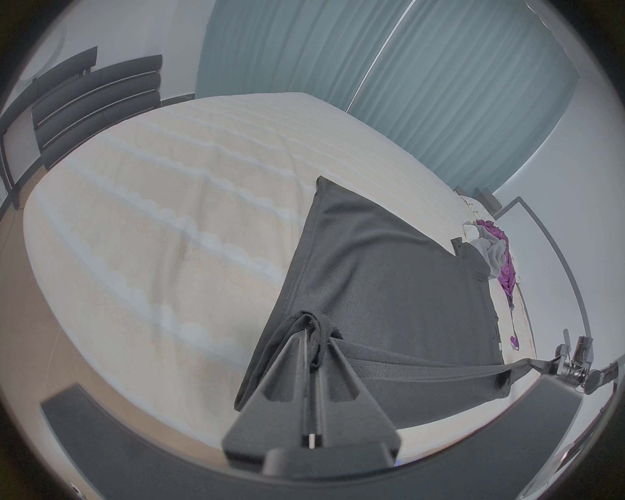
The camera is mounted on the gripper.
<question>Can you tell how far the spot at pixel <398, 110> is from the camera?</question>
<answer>~40.7 inches.</answer>
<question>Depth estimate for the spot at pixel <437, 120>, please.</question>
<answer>~38.4 inches.</answer>
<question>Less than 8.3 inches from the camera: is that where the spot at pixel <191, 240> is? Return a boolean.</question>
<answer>True</answer>
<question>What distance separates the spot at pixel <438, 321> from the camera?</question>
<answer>~7.8 inches.</answer>
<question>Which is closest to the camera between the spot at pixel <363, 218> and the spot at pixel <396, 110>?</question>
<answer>The spot at pixel <363, 218>.</answer>
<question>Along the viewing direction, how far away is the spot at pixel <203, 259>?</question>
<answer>~5.3 inches.</answer>
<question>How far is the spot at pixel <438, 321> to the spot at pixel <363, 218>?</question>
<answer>~7.5 inches.</answer>
